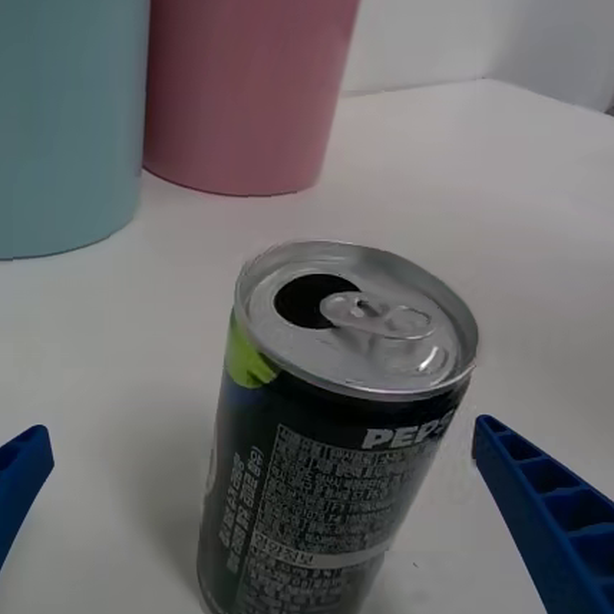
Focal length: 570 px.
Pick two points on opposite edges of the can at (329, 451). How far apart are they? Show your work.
Actual size ~ 4.9 cm
Edge pixels: (214, 433), (429, 468)
Size in the image = sqrt((429 - 214)**2 + (468 - 433)**2) = 218 px
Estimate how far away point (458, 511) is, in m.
0.201
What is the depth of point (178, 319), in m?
0.273
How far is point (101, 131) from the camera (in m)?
0.285
